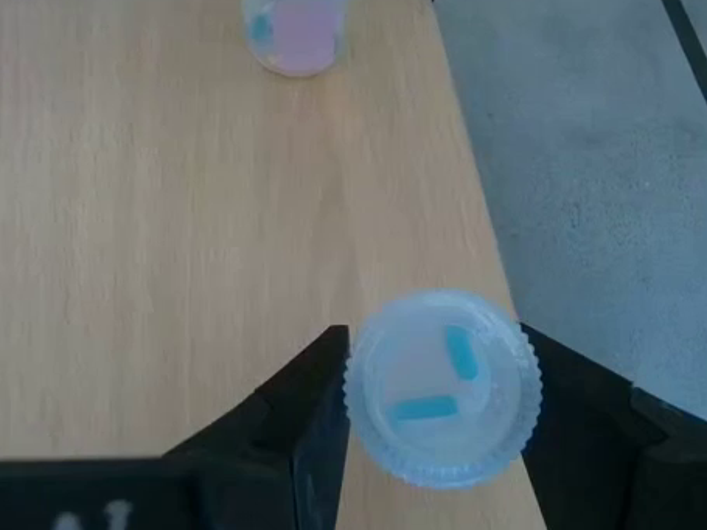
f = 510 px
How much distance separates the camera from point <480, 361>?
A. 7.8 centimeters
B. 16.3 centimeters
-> A
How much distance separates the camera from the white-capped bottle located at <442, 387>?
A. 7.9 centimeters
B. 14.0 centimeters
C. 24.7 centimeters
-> A
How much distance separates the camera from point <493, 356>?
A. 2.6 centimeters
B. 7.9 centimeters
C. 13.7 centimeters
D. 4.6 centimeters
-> B
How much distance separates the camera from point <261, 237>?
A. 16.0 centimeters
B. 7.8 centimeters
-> A
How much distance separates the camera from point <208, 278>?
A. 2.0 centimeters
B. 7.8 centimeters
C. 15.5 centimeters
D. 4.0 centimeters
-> C
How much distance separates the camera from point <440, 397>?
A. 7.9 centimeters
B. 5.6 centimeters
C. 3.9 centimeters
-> A
